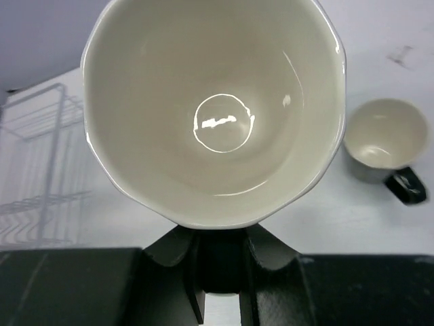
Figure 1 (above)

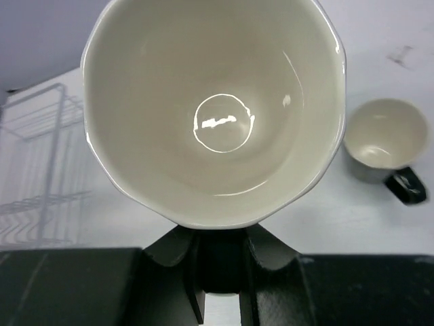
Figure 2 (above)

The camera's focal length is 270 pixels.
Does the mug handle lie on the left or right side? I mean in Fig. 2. Right.
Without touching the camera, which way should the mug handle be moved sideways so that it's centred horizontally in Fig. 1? Left.
